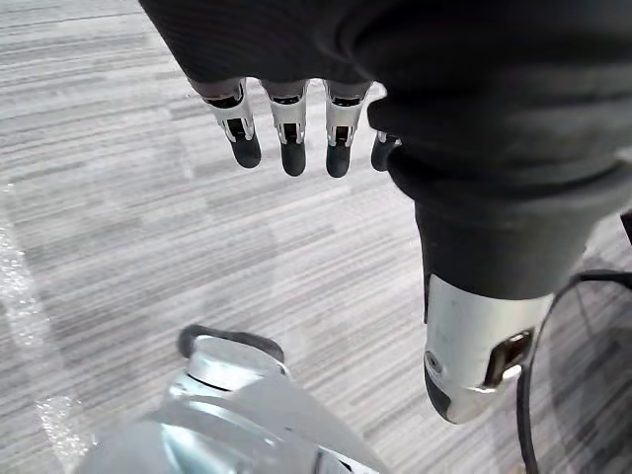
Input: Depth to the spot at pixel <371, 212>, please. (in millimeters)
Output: ~661 millimeters
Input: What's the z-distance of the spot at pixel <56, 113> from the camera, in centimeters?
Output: ~48.9 centimeters
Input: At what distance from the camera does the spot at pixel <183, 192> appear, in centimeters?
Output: ~53.5 centimeters
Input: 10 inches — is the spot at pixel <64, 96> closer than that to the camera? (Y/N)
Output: N
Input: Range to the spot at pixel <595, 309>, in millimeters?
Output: ~848 millimeters
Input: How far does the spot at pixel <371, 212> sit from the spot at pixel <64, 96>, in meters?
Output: ~0.590 meters
